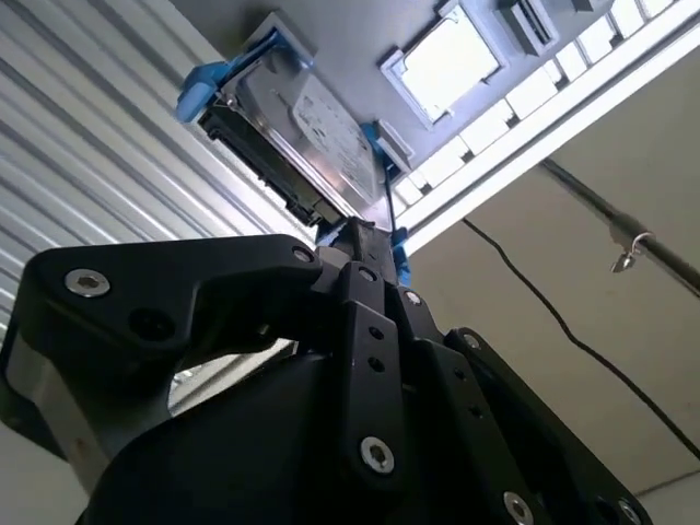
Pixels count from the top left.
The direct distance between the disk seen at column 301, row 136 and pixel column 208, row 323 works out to 11.6 cm.
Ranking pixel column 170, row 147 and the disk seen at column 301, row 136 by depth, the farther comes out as pixel column 170, row 147.
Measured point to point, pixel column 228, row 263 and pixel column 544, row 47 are 26.2 cm apart.
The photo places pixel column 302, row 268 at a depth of 10.7 cm.
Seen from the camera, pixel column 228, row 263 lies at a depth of 9.5 cm.
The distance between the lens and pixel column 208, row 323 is 9.5 cm.
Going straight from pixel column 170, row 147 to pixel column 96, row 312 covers 29.2 cm.
